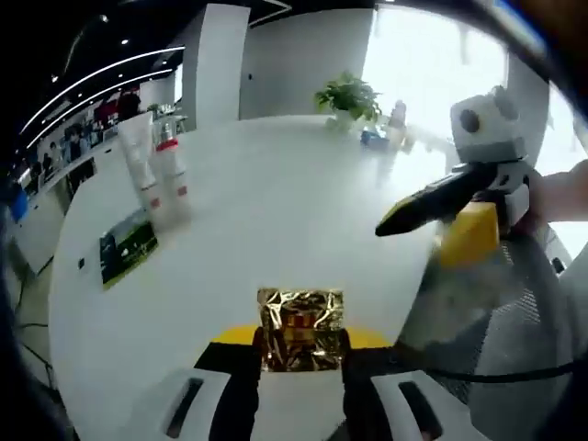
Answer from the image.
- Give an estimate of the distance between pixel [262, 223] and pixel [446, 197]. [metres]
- 0.243 m
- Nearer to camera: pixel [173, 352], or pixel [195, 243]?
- pixel [173, 352]
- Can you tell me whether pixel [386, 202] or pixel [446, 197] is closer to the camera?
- pixel [446, 197]
